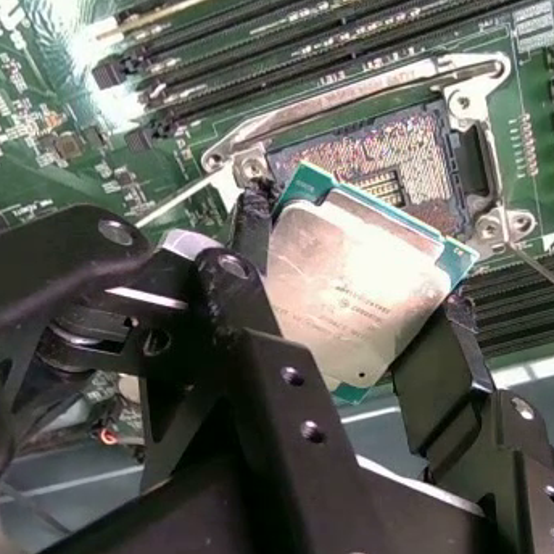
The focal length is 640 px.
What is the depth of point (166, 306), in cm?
11.2
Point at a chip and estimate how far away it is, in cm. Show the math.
Location: (361, 292)
Endpoints: (269, 246), (419, 329)
Span in pixels = √((419 - 269)² + (329 - 246)²) = 171 px
Real span ≈ 3.9 cm
Distance = focal length × real span / span in pixels = 640 × 3.9 / 171 = 14.6 cm
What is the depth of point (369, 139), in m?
0.207
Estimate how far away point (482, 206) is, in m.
0.221
